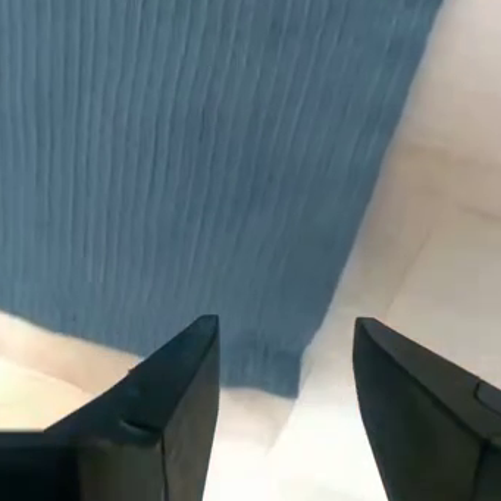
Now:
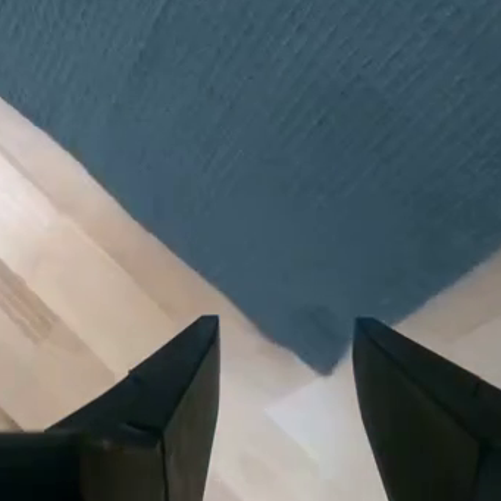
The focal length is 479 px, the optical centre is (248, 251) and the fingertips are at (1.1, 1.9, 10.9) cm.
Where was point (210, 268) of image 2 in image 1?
[143, 342]
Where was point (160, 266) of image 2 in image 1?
[101, 366]
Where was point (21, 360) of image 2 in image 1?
out of view
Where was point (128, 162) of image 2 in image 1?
[20, 280]
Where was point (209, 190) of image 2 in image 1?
[100, 271]
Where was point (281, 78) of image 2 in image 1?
[101, 139]
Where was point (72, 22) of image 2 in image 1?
out of view
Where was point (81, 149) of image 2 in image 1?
out of view
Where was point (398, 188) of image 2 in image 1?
[254, 187]
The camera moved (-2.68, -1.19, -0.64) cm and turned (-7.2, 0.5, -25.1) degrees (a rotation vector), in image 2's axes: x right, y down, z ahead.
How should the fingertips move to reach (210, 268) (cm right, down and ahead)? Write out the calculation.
In image 1: (143, 342)
Lens distortion: small
Without the rotation = (143, 342) rotated by (7.2, -0.5, 25.1) degrees = (124, 229)
Disparity in x = 124 - 210 = -86 px
Pixels from centre = 124 - 248 = -124 px
Depth = (focal length · move right - pixels from centre · move ahead) / disparity = (479 · (-2.68) - (-124) · (-0.64)) / (-86) = (-1283.72 - 79.36) / (-86) = -1363.08 / (-86) = 15.8 cm
Right of the camera = (x - centre x) · depth / focal length = (210 - 248) · 15.8 / 479 = -1.3 cm
Down from the camera = (y - centre y) · depth / focal length = (268 - 251) · 15.8 / 479 = 0.6 cm
From the fingertips = (right, down, depth) - fingertips = (-1.3, 0.6, 15.8) - (1.1, 1.9, 10.9) = (-2.4, -1.3, 4.9) cm
Would the fingertips close on that exact spot? no
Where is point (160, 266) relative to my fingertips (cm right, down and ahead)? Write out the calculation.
In image 1: (101, 366)
Lens distortion: small
Without the rotation = (101, 366) rotated by (7.2, -0.5, 25.1) degrees = (77, 233)
Disparity in x = 77 - 160 = -83 px
Pixels from centre = 77 - 248 = -171 px
Depth = (focal length · move right - pixels from centre · move ahead) / disparity = (479 · (-2.68) - (-171) · (-0.64)) / (-83) = (-1283.72 - 109.44) / (-83) = -1393.16 / (-83) = 16.8 cm
Right of the camera = (x - centre x) · depth / focal length = (160 - 248) · 16.8 / 479 = -3.1 cm
Down from the camera = (y - centre y) · depth / focal length = (266 - 251) · 16.8 / 479 = 0.5 cm
From the fingertips = (right, down, depth) - fingertips = (-3.1, 0.5, 16.8) - (1.1, 1.9, 10.9) = (-4.2, -1.4, 5.9) cm
Would the fingertips close on that exact spot? no
